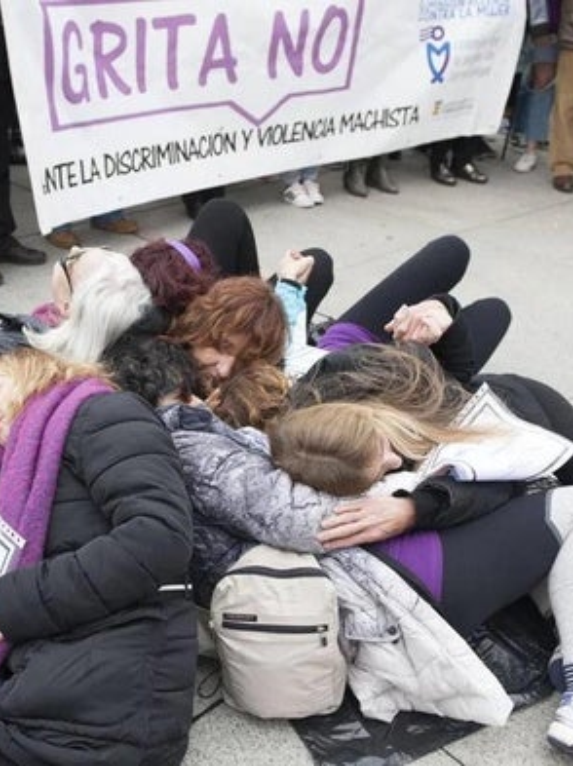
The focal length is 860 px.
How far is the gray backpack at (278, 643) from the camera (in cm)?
178.6
